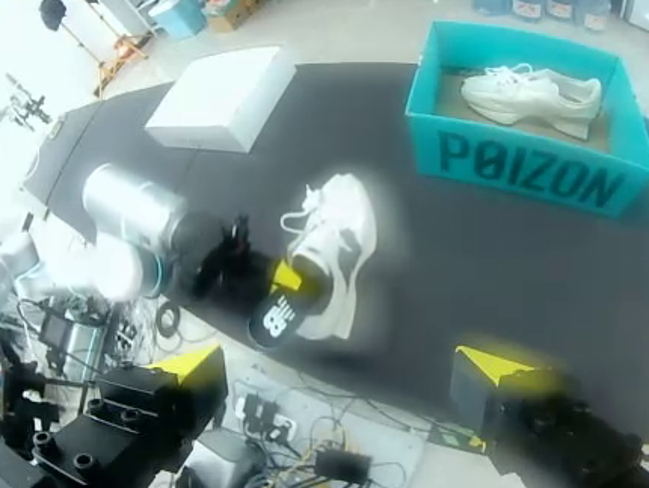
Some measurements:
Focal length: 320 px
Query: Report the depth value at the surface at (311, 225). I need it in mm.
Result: 491 millimeters
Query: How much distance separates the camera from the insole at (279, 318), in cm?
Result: 39.7 centimeters
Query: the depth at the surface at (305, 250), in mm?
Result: 443 millimeters
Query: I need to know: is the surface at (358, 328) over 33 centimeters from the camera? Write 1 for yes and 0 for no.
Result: 1
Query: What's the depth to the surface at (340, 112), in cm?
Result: 67.4 centimeters
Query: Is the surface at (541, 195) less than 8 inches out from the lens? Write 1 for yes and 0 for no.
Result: 0
